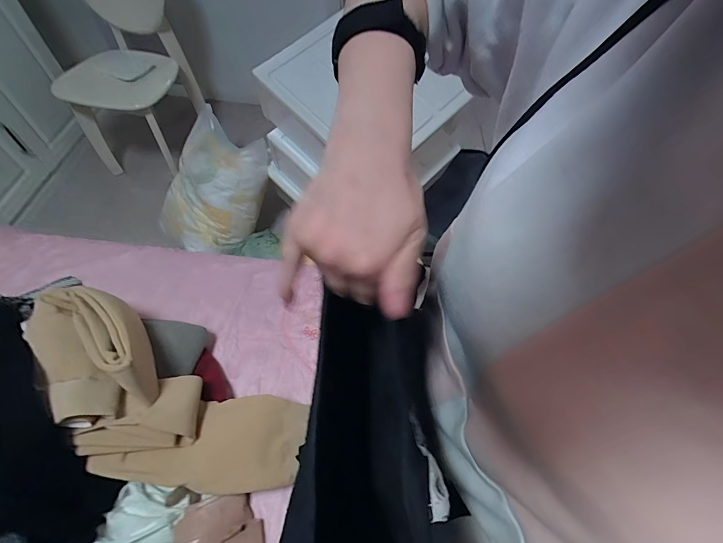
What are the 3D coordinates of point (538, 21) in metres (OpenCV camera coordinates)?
(0.113, -0.159, 0.239)

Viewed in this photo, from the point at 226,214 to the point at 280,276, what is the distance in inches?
18.29

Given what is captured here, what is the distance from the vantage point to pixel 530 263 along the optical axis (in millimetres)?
191

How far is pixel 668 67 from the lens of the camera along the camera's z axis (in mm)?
149

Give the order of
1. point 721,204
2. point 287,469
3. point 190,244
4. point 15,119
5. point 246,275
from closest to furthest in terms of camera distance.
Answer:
1. point 721,204
2. point 287,469
3. point 246,275
4. point 190,244
5. point 15,119

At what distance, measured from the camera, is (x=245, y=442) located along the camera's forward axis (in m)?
0.70

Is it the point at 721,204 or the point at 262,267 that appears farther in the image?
the point at 262,267

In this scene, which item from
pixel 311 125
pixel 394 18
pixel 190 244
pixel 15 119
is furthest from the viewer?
pixel 15 119

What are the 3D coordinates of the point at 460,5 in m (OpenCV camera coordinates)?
(0.071, -0.191, 0.269)

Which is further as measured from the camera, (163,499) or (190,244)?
(190,244)

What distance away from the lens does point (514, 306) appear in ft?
0.65

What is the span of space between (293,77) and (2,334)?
0.90m

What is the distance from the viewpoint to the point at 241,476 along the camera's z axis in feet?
2.25

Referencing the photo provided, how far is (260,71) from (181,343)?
28.60 inches

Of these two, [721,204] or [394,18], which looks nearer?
[721,204]

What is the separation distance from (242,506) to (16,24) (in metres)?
2.01

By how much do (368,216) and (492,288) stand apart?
0.263 feet

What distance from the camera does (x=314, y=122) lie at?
117.7 cm

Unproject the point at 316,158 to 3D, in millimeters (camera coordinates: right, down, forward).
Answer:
(-151, -381, 1267)

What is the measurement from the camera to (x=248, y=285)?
99.9 centimetres

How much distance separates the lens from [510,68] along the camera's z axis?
0.28 m

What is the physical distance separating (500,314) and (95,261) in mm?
1134

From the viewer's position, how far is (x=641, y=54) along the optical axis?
0.512ft
